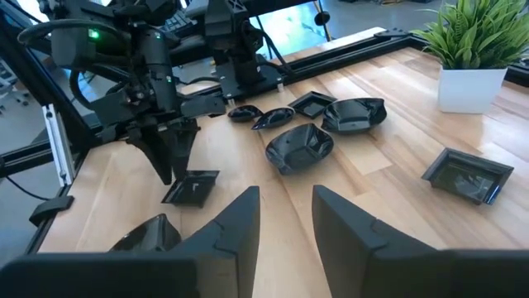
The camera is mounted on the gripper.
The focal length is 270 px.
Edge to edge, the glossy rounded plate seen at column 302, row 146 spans 88 mm.
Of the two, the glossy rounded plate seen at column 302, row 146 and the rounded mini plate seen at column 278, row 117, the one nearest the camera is the glossy rounded plate.
